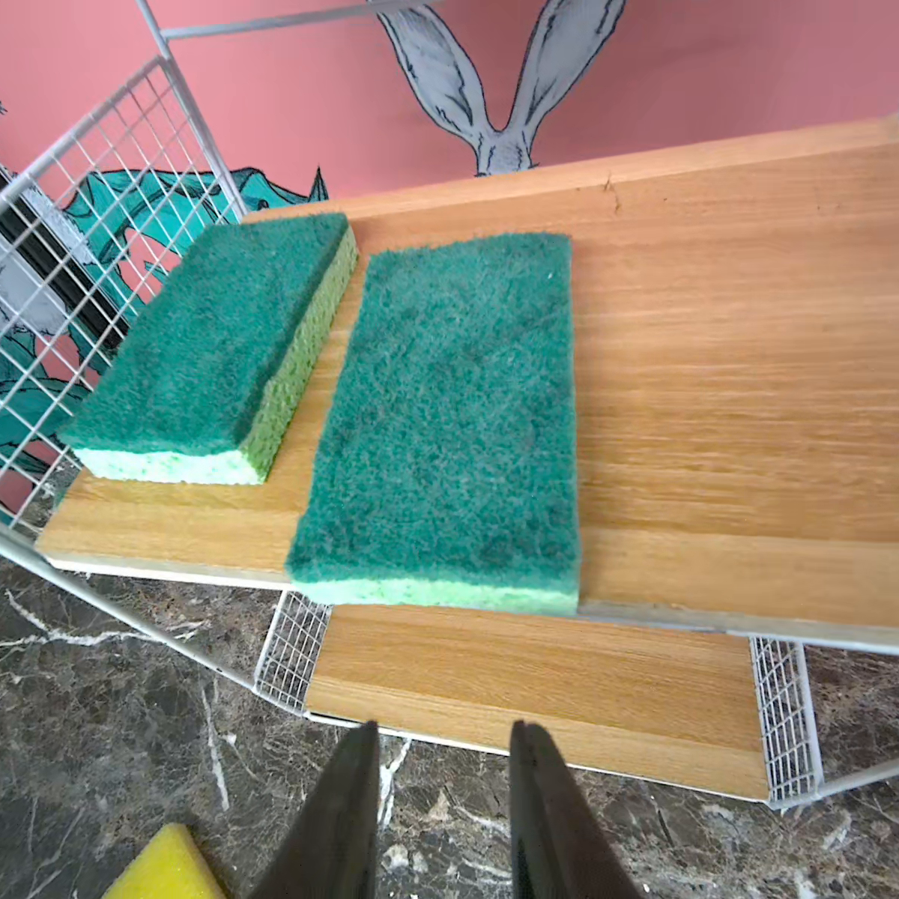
### How far should the jaws open to grab the green sponge at x=438, y=519? Measure in centimeters.
6.8 centimetres.

### Kindly provide the distance between the green sponge at x=438, y=519 and the soft yellow foam sponge at x=168, y=869. Measure in centimeters.
34.4 centimetres.

### How far back from the lens is the green sponge at x=438, y=519? Measure in centimeters.
11.8 centimetres.

